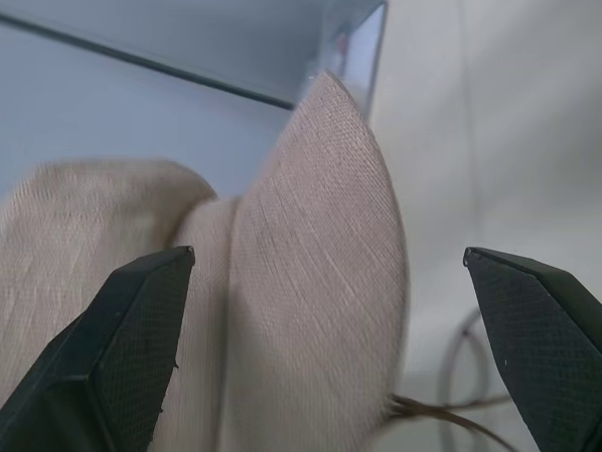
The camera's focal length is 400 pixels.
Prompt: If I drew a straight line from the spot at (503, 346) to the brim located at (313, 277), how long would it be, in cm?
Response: 4.5 cm

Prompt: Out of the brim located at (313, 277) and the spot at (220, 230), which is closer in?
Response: The brim located at (313, 277)

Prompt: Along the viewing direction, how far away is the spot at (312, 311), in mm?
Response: 91 mm

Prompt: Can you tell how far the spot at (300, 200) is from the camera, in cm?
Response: 10.5 cm

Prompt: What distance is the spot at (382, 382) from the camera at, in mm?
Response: 79 mm

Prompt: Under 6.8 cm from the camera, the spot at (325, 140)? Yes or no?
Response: No

